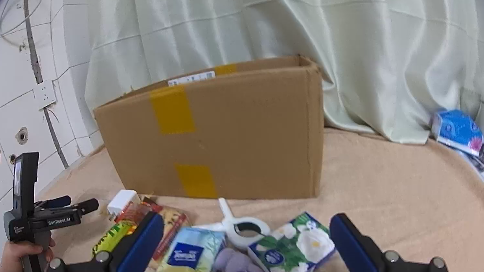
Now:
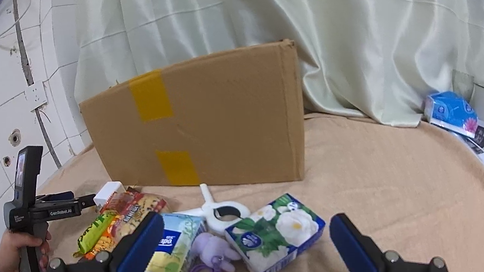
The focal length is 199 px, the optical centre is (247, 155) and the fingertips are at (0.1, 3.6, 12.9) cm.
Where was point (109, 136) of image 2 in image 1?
[124, 144]
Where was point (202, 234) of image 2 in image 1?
[225, 249]
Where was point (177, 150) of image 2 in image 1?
[197, 164]
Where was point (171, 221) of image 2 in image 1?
[193, 235]
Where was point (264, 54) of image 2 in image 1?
[291, 78]
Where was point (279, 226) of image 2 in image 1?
[299, 244]
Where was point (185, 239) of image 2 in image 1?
[208, 254]
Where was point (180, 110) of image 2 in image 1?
[203, 127]
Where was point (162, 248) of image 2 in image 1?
[186, 263]
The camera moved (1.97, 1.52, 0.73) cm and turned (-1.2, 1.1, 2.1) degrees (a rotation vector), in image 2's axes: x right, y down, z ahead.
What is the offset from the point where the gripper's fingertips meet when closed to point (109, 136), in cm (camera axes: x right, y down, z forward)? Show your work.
In image 1: (124, 144)
Lens distortion: too large to triangulate
Estimated depth ≈ 24.6 cm
Right of the camera ≈ -20.9 cm
Down from the camera ≈ -2.9 cm
From the fingertips = (right, down, depth) − fingertips = (-20.9, -2.9, 24.6) − (0.1, 3.6, 12.9) = (-21.0, -6.5, 11.7) cm
Between the fingers? no
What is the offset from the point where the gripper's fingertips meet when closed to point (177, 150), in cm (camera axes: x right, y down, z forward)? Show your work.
In image 1: (197, 164)
Lens distortion: too large to triangulate
Estimated depth ≈ 23.9 cm
Right of the camera ≈ -8.8 cm
Down from the camera ≈ -0.6 cm
From the fingertips = (right, down, depth) − fingertips = (-8.8, -0.6, 23.9) − (0.1, 3.6, 12.9) = (-8.9, -4.2, 11.0) cm
Between the fingers? no
